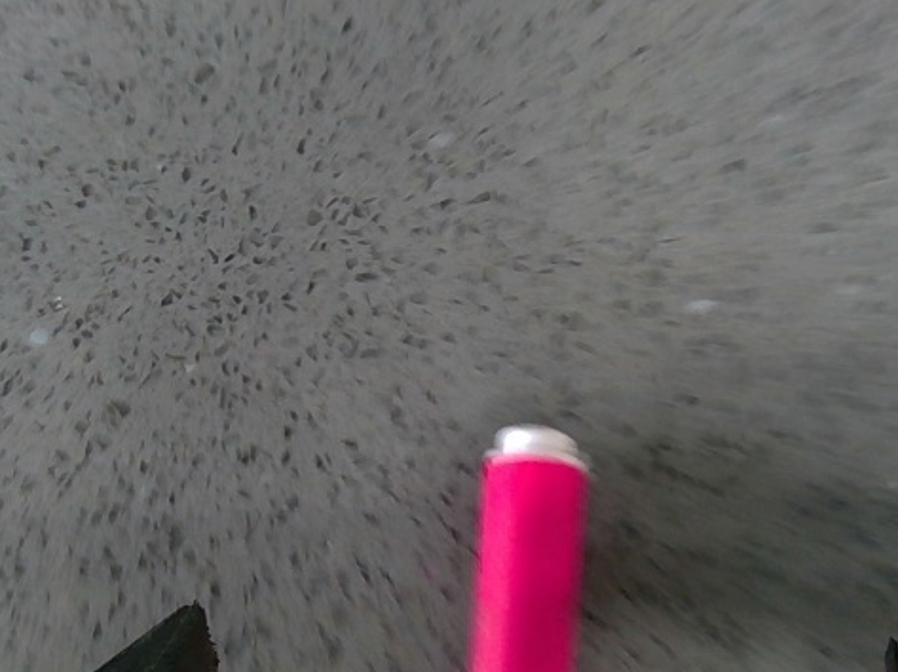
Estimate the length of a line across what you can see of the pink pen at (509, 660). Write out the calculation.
True span ≈ 1.6 cm
Edges: (469, 657), (573, 665)
Span in pixels = √((573 - 469)² + (665 - 657)²) = 104 px
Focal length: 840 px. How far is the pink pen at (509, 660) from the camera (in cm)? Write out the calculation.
Depth = focal length · true span / span in pixels = 840 · 1.6 / 104 = 12.9 cm
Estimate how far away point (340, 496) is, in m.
0.149
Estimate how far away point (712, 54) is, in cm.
15.5
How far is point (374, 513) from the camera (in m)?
0.147
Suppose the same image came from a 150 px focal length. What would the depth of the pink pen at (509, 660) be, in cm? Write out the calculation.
Depth = focal length · true span / span in pixels = 150 · 1.6 / 104 = 2.3 cm
